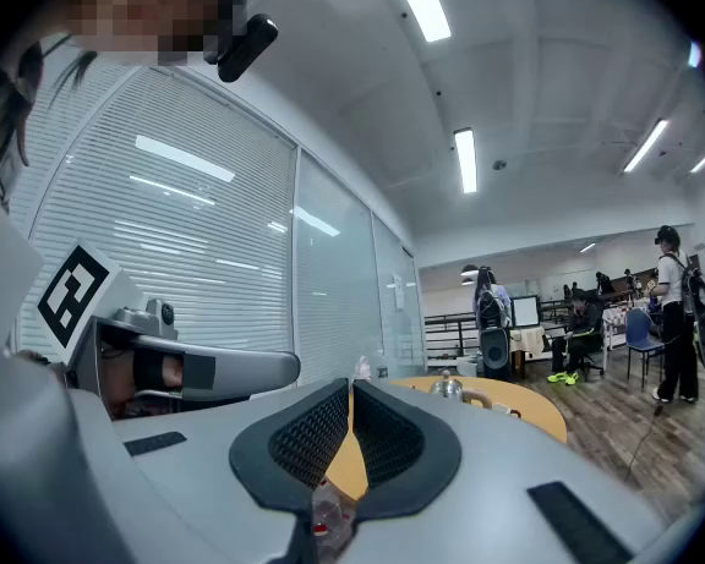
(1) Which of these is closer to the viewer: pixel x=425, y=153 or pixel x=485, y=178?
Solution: Pixel x=425, y=153
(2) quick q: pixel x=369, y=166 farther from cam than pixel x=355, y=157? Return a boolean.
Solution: True
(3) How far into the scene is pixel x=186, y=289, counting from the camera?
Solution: 1.8 feet
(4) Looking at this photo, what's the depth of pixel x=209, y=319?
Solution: 2.0 feet
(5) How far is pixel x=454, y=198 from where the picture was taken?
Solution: 11.7 feet
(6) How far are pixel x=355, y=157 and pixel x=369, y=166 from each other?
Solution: 1.2 feet
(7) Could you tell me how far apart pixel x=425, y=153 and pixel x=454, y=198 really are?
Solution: 4.7 feet
